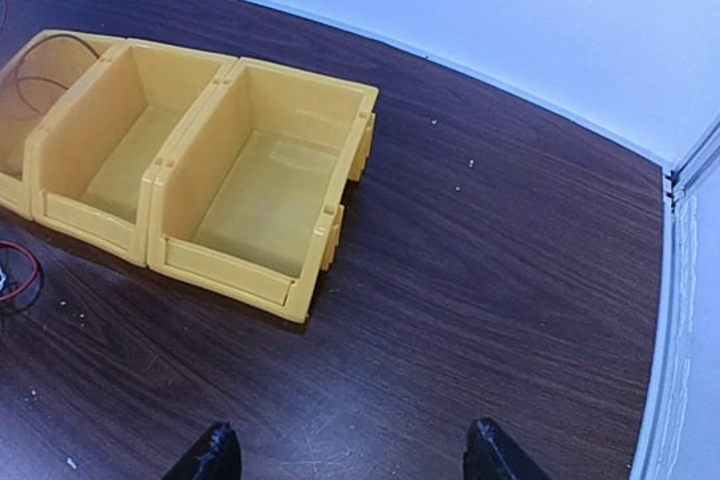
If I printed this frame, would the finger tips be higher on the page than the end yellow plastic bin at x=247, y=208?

Nope.

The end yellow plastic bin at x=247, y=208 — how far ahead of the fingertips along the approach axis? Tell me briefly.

26.6 cm from the fingertips.

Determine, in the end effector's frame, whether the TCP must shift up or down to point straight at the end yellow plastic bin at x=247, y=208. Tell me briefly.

You'd move down.

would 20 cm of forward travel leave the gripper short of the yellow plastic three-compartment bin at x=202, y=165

yep

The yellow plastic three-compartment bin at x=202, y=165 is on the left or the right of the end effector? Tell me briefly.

left

